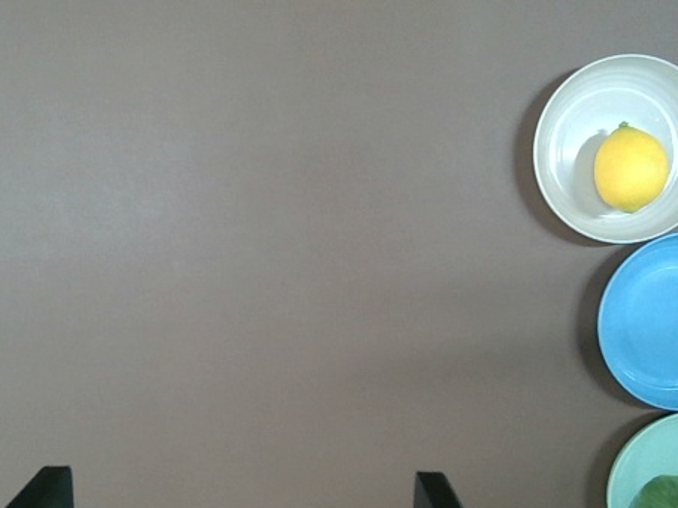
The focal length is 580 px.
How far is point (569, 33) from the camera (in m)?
0.621
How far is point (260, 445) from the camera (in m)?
0.663
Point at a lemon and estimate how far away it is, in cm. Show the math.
Pixel: (632, 169)
Edge pixels: (612, 205), (648, 132)
Size in the image = sqrt((648 - 612)**2 + (205 - 132)**2) = 81 px
Physical size ~ 7.8 cm
Depth = focal length * physical size / size in the image = 580 * 7.8 / 81 = 55.9 cm
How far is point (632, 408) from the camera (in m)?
0.659
